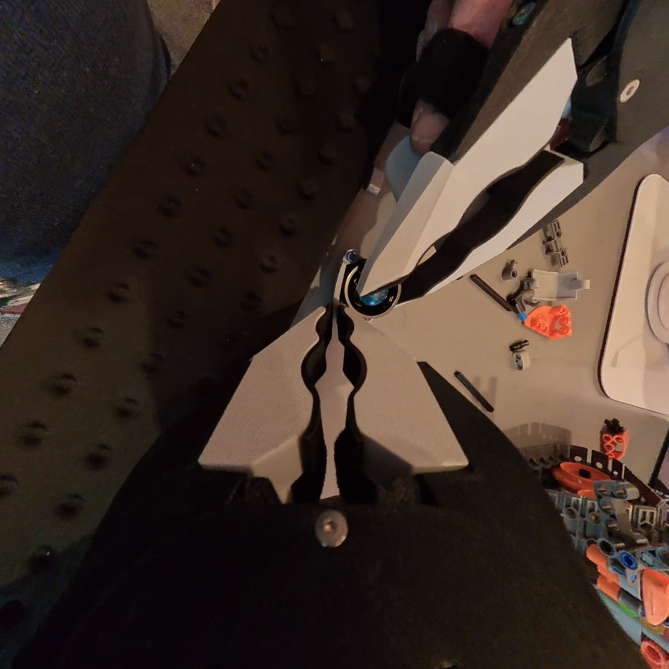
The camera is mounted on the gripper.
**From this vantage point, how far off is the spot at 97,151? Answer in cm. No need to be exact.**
It's roughly 11 cm from the lens.

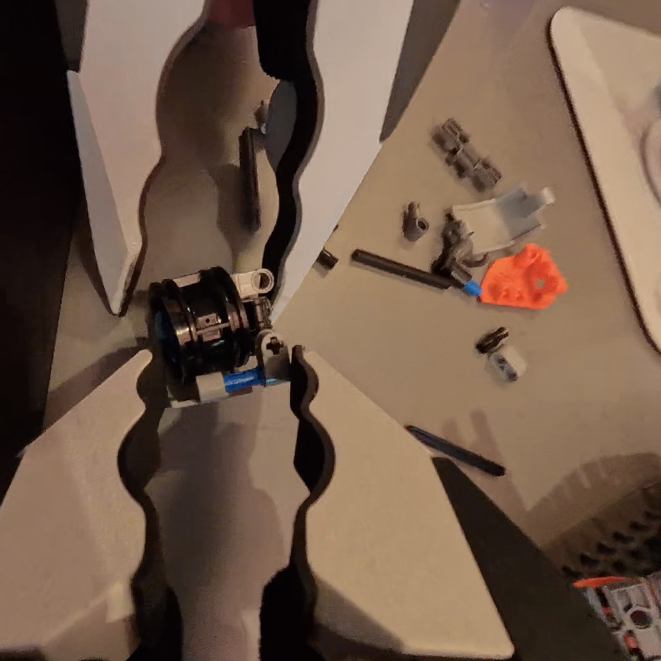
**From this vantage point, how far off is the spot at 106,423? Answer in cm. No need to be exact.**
It's roughly 9 cm from the lens.

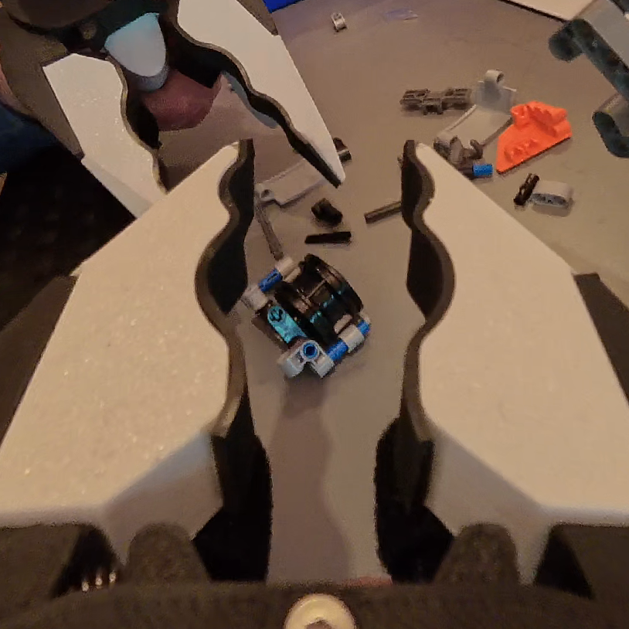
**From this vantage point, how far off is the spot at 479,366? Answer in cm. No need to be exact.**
It's roughly 8 cm from the lens.

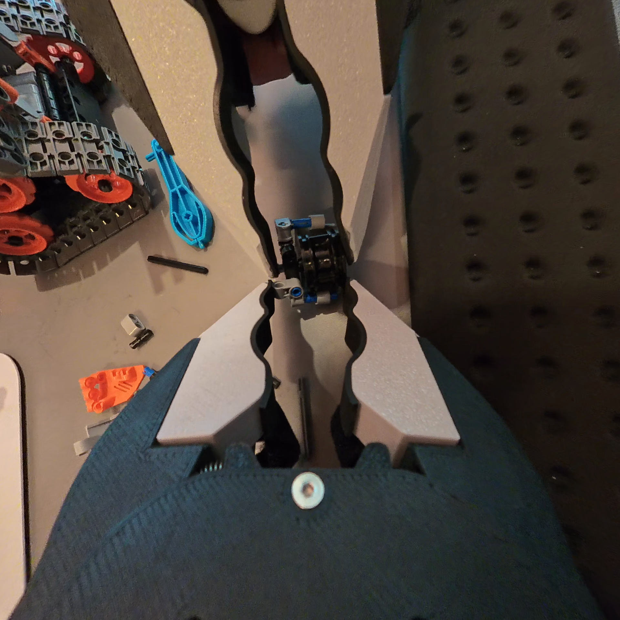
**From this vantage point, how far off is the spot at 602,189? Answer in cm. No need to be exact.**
It's roughly 11 cm from the lens.

